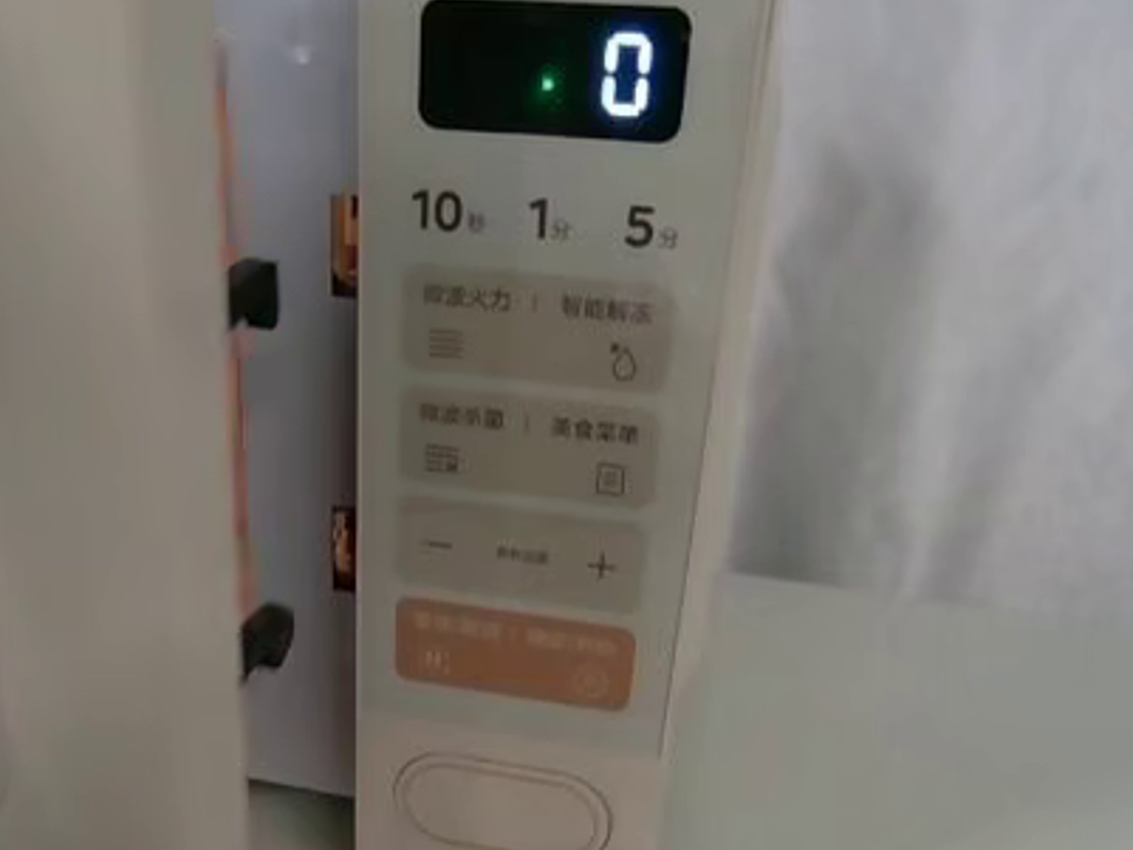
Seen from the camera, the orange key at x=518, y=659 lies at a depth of 0.27 m.
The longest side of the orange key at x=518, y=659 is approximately 0.06 m.
